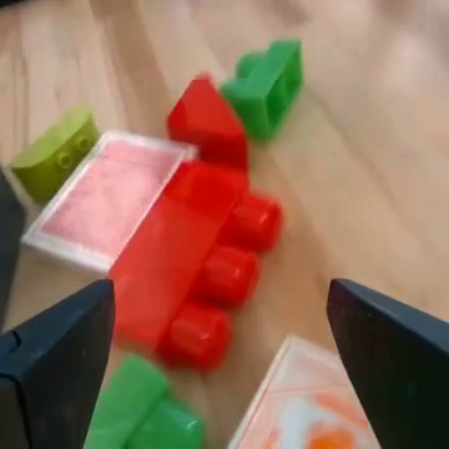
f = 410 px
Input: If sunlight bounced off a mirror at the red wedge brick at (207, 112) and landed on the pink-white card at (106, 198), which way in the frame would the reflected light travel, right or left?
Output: Left.
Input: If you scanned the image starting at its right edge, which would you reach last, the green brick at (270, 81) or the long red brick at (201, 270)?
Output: The long red brick.
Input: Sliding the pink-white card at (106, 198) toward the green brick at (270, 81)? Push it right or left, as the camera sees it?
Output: Right.
